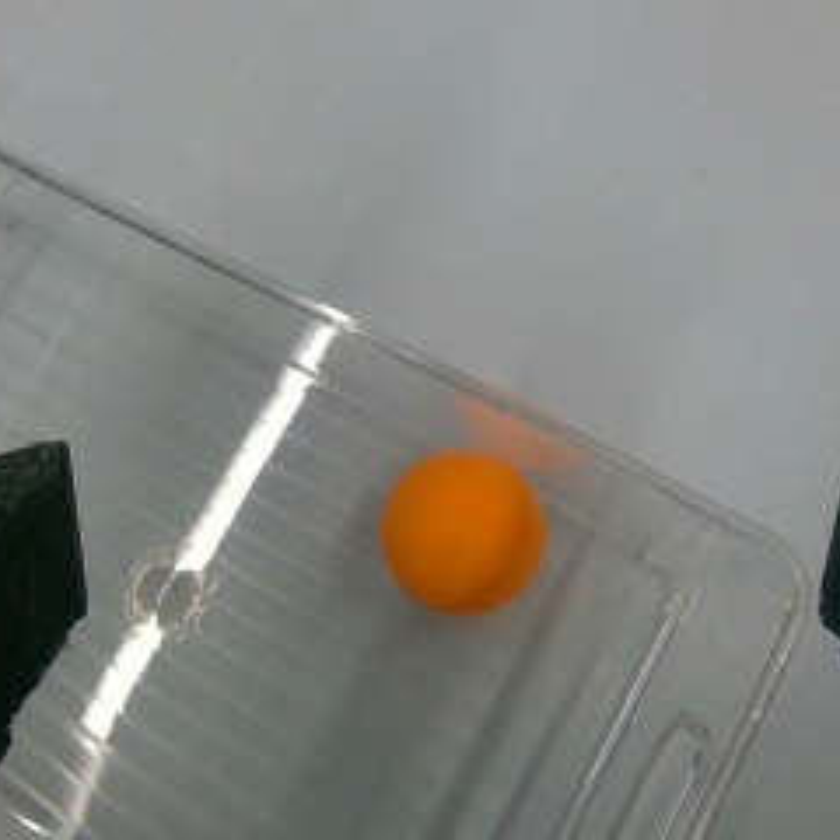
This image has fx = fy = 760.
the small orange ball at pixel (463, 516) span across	4cm.
